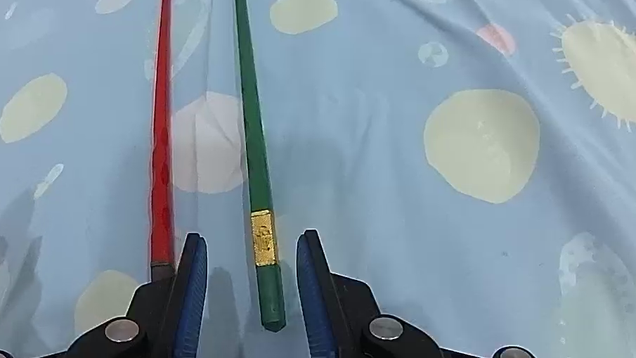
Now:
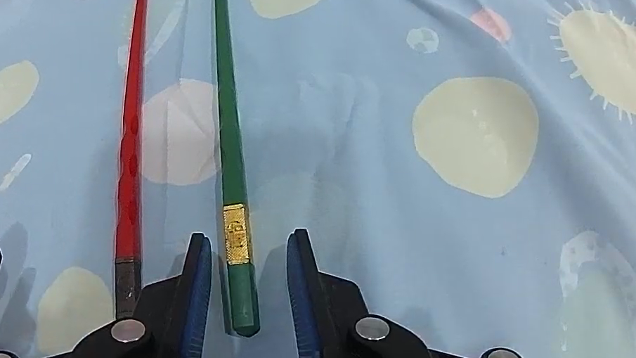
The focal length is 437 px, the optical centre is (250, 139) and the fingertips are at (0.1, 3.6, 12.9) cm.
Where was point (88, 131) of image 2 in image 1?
[116, 141]
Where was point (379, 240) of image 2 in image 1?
[390, 243]
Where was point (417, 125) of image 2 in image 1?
[427, 136]
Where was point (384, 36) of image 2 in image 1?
[395, 50]
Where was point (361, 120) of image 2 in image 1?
[375, 132]
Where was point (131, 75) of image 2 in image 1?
[158, 89]
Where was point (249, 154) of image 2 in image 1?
[273, 164]
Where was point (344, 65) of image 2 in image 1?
[358, 80]
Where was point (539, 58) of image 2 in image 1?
[541, 71]
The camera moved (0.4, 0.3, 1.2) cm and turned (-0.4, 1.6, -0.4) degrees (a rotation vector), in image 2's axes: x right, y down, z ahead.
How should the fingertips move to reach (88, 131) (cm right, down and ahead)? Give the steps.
Same point in image 1: (116, 141)
Lens distortion: too large to triangulate
Estimated depth ≈ 17.3 cm
Right of the camera ≈ -6.7 cm
Down from the camera ≈ -0.3 cm
From the fingertips = (right, down, depth) - fingertips = (-6.7, -0.3, 17.3) - (0.1, 3.6, 12.9) = (-6.8, -3.9, 4.4) cm
Between the fingers? no
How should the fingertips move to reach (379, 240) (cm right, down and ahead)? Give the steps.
Same point in image 1: (390, 243)
Lens distortion: small
Without the rotation = (390, 243) rotated by (0.4, -1.6, 0.4) degrees = (376, 240)
Disparity in x = 376 - 379 = -3 px, too small to triangulate
Estimated depth ≈ 12.1 cm
Right of the camera ≈ 3.8 cm
Down from the camera ≈ 2.9 cm
From the fingertips = (right, down, depth) - fingertips = (3.8, 2.9, 12.1) - (0.1, 3.6, 12.9) = (3.7, -0.7, -0.8) cm
Between the fingers? maybe
